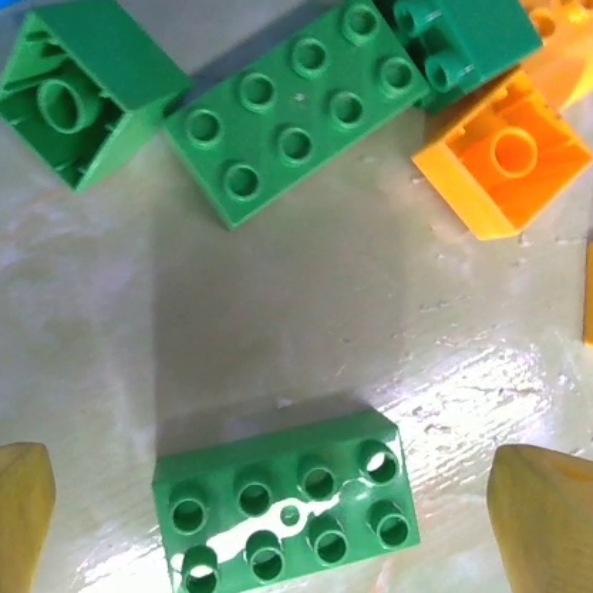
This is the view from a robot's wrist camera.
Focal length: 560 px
### As seen in the picture, which way should the gripper move horizontally to make room between itself and the orange single-stud brick at <508, 155>?
left

### I need the orange single-stud brick at <508, 155> at the long green studded brick at <322, 91>. Do I move it left or right in the picture?
left

### Would a 10 centimeters forward shift leave the gripper's fingertips beyond the long green studded brick at <322, 91>? True or false?
True.

